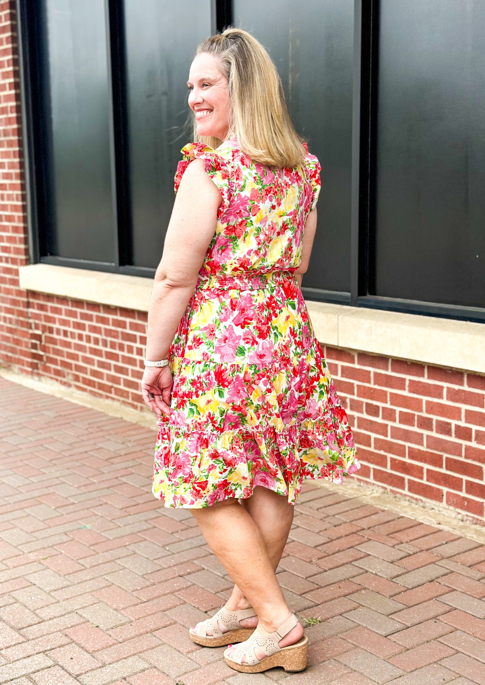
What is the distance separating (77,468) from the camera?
495cm

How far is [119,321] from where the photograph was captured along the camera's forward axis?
6.11 meters

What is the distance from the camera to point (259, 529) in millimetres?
2930

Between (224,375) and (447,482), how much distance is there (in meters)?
1.80

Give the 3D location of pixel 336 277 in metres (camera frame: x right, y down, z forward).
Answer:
(0.52, -0.36, 4.68)

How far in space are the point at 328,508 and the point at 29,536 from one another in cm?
147

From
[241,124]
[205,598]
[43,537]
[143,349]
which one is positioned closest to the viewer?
[241,124]

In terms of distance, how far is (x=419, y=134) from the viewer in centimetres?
412

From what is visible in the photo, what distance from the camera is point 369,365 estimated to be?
4.38 m

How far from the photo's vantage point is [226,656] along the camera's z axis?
2.89 m

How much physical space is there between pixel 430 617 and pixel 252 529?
85cm

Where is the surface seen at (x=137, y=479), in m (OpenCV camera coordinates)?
(-0.59, 0.77, 4.75)

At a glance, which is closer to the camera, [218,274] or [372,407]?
[218,274]

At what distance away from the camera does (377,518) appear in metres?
4.10

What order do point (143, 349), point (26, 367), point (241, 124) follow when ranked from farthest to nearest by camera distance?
point (26, 367), point (143, 349), point (241, 124)

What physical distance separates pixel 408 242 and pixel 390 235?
118 mm

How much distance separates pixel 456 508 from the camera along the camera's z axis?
4031mm

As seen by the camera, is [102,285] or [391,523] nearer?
[391,523]

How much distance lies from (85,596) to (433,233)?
2314mm

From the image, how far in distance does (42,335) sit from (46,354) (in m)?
0.17

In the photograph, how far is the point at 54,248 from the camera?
23.3ft

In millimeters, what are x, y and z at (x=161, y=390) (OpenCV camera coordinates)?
(-272, 159, 2840)

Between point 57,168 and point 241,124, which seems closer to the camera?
point 241,124
